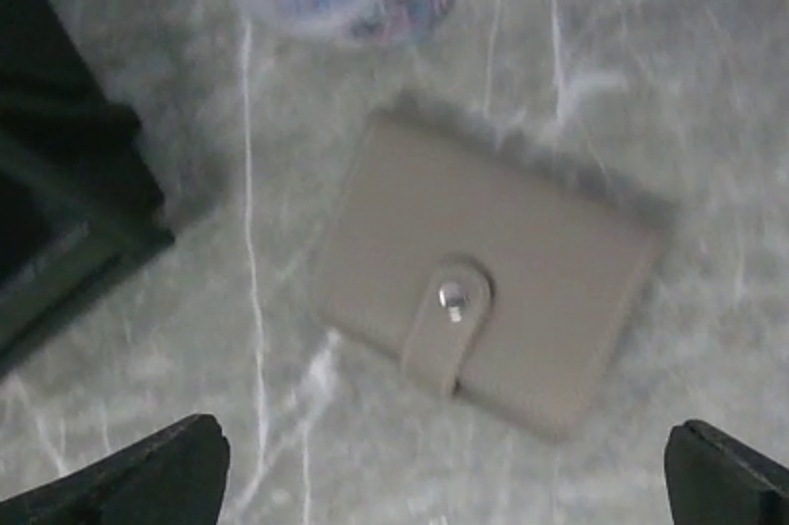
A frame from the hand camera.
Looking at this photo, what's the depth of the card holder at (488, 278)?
About 251 mm.
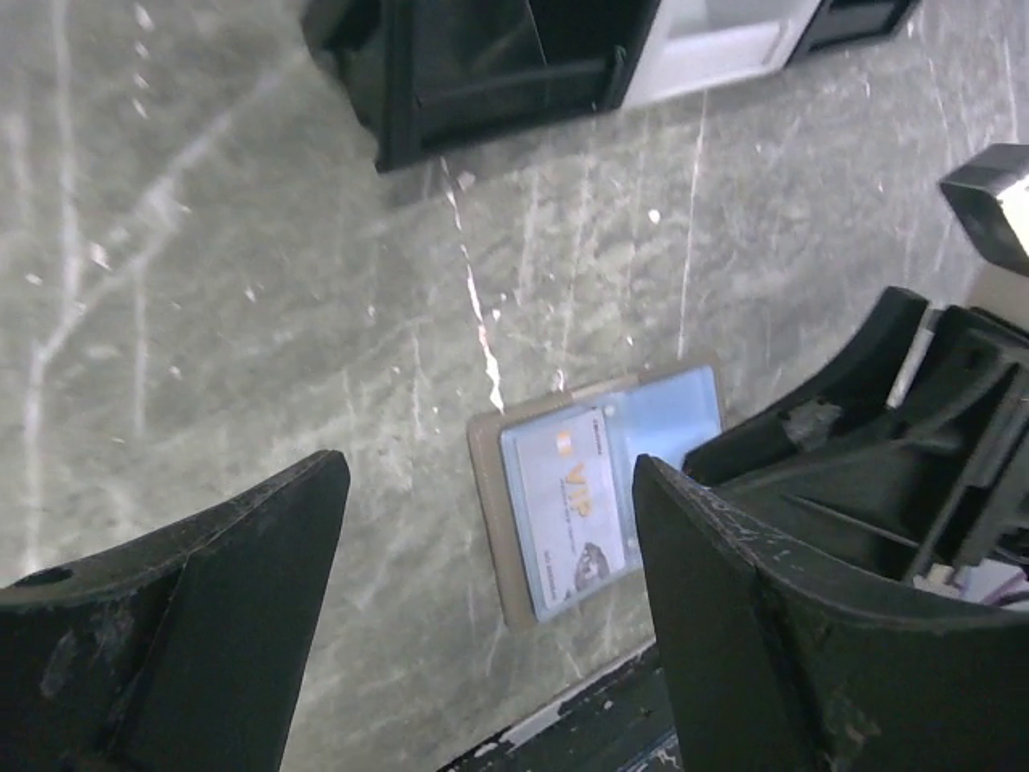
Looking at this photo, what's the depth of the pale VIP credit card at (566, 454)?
About 306 mm.
